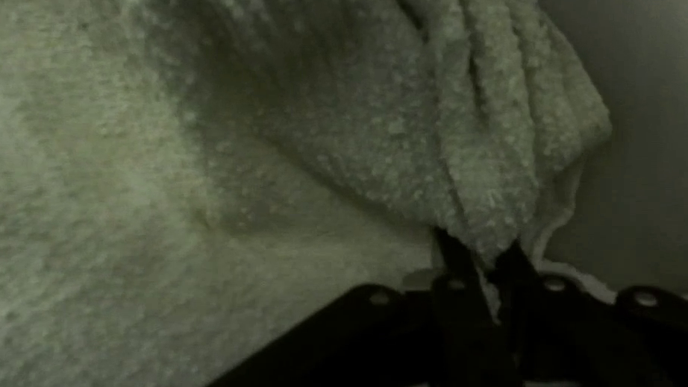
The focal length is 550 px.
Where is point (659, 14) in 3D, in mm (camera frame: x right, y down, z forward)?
(66, -38, 111)

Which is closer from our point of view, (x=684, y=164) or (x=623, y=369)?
(x=623, y=369)

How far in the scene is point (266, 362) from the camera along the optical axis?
10.0 centimetres

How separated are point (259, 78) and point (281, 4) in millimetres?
19

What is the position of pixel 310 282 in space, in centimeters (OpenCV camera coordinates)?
(-0.8, 2.2, 13.3)

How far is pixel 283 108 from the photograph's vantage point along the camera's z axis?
0.127m

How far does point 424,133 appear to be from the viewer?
0.132 m

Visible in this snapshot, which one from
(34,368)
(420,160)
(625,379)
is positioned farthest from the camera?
(420,160)

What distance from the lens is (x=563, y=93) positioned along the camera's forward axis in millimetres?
120

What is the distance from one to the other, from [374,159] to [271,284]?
3.9 centimetres

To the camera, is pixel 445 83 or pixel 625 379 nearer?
pixel 625 379

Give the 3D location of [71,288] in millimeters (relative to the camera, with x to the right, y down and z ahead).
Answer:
(-54, 19, 112)

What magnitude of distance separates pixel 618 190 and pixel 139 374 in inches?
4.69

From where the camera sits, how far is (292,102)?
0.126 metres

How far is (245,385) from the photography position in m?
0.095

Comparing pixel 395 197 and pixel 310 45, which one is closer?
pixel 310 45

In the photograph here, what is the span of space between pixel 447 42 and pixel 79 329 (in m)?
0.095

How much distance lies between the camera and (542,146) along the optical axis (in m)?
0.128

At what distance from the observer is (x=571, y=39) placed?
0.118 metres

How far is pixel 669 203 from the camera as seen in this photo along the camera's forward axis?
13.2 centimetres

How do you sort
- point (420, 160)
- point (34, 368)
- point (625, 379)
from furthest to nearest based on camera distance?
point (420, 160) → point (34, 368) → point (625, 379)

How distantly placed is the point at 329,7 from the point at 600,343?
82mm
